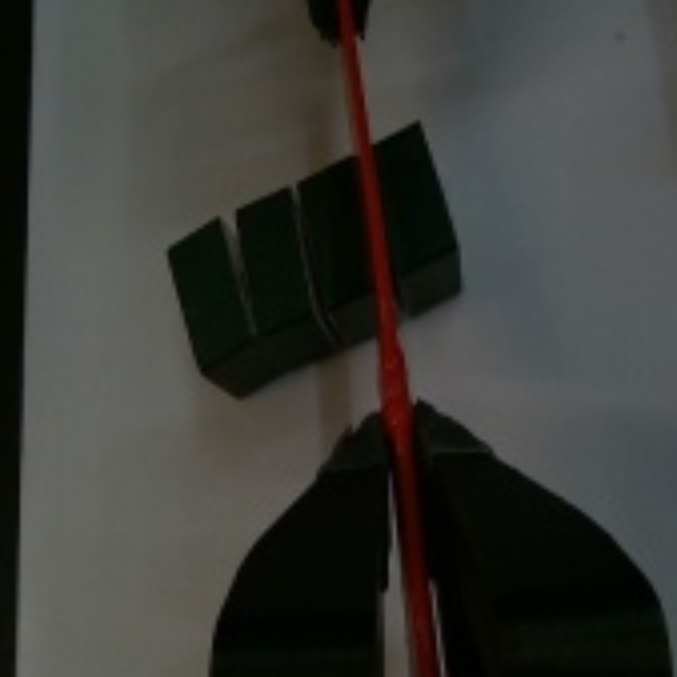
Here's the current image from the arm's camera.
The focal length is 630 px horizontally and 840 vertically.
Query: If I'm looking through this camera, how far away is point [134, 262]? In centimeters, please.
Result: That's 27.8 centimeters.
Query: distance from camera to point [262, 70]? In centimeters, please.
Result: Its depth is about 28.6 centimeters.
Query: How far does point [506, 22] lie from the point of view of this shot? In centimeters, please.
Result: Its depth is about 26.5 centimeters.
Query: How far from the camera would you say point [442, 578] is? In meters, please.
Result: Maybe 0.105 meters.
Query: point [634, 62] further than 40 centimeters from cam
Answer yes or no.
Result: no
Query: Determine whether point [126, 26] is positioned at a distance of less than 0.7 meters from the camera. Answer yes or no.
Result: yes
